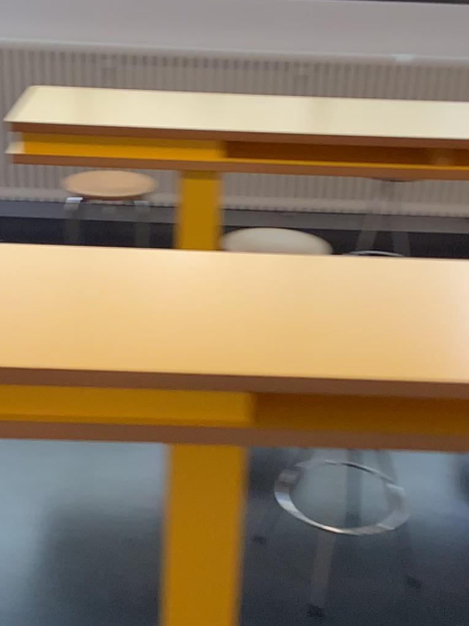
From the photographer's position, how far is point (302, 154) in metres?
2.78

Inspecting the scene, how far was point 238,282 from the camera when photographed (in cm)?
167

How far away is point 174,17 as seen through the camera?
4.34 m

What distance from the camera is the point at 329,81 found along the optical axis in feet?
13.8

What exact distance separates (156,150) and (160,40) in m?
1.65

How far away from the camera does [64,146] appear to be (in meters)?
2.83

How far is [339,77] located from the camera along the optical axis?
422cm

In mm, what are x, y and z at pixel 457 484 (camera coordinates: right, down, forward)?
(624, 479, 2720)

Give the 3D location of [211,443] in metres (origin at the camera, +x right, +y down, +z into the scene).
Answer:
(-0.03, 0.19, 1.42)

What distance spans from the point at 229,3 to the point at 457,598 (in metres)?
2.99

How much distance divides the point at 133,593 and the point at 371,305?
1033 mm

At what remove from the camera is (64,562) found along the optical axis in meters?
2.34

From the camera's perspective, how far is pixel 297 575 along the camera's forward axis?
2.35 m

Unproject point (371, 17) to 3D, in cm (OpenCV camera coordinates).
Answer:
(62, -133, 439)

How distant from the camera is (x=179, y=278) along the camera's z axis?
1679mm

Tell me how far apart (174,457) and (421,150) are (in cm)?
165
